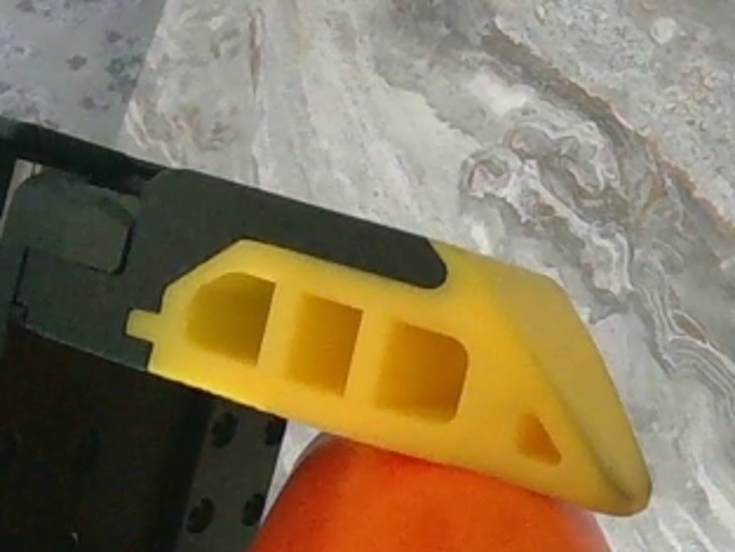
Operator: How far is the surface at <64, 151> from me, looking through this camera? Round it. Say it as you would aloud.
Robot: Thirteen centimetres
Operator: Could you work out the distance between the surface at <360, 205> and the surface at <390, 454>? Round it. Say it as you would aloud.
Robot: Thirty-six centimetres
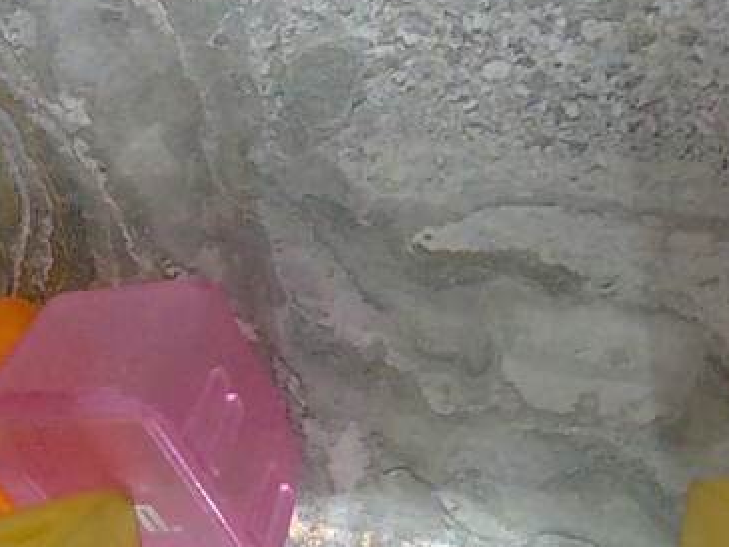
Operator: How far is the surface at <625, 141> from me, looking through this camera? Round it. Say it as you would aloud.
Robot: Nine centimetres
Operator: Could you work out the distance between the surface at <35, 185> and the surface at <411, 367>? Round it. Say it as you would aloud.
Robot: Seven centimetres
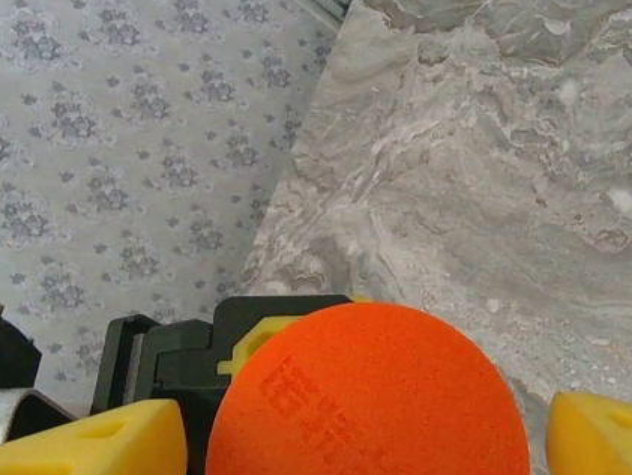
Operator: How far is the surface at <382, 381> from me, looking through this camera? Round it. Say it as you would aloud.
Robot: Nine centimetres
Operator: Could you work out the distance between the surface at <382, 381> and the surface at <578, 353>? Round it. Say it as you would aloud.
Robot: Thirty-one centimetres
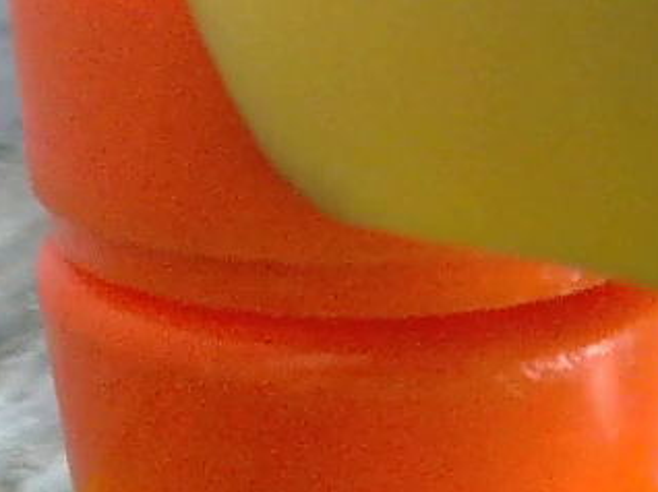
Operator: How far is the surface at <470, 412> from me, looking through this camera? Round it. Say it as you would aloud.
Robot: Five centimetres
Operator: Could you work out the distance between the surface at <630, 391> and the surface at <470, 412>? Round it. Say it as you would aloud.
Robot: One centimetre
